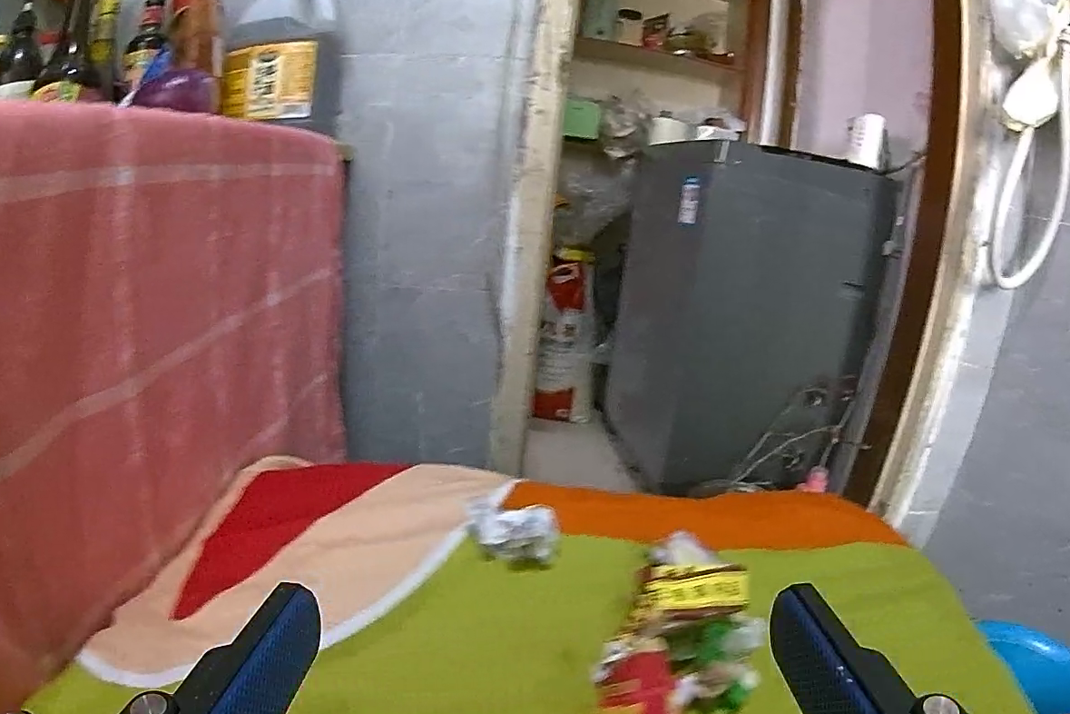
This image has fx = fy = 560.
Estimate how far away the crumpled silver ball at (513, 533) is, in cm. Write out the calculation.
Physical span ≈ 5.0 cm
Endpoints: (469, 529), (559, 538)
Span in pixels = √((559 - 469)² + (538 - 529)²) = 90 px
Distance from the camera = focal length · physical span / span in pixels = 560 · 5.0 / 90 = 31.1 cm
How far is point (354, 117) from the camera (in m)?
0.571
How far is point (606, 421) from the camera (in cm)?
164.7
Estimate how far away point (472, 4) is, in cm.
52.4
